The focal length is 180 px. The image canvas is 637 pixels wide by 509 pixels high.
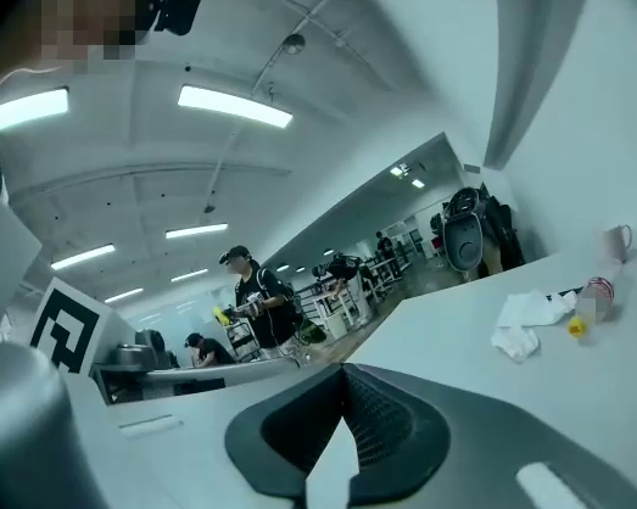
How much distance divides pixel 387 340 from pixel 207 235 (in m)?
5.090

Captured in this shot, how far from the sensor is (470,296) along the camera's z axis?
1.566ft

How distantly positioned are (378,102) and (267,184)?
2.508 m

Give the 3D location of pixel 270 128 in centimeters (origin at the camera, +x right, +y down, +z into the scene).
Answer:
(-71.4, -180.8, 239.8)

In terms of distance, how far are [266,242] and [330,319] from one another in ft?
8.613

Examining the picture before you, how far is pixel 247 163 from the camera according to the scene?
2.866 m

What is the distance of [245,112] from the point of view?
153.8cm

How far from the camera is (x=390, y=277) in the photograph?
443.7cm

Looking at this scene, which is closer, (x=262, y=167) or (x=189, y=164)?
(x=189, y=164)

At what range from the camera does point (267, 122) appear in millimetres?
1748

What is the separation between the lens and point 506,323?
252mm

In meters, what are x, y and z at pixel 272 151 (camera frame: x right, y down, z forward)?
(-0.784, -1.691, 2.855)

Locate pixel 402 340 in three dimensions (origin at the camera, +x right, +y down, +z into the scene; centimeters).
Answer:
(23.3, 24.2, 45.2)

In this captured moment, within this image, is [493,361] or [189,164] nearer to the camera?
[493,361]

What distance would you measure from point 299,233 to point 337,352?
7.574ft

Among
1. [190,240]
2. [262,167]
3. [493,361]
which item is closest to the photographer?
[493,361]

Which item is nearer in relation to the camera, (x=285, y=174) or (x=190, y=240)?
(x=285, y=174)

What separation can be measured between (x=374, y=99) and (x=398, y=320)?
2974mm

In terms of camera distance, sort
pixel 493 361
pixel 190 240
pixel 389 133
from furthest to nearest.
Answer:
pixel 190 240, pixel 389 133, pixel 493 361

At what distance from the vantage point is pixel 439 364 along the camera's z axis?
0.928 feet

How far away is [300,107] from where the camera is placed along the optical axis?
2.149 m

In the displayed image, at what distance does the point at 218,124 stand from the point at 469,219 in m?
2.907

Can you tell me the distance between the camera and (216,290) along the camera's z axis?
5.101 metres
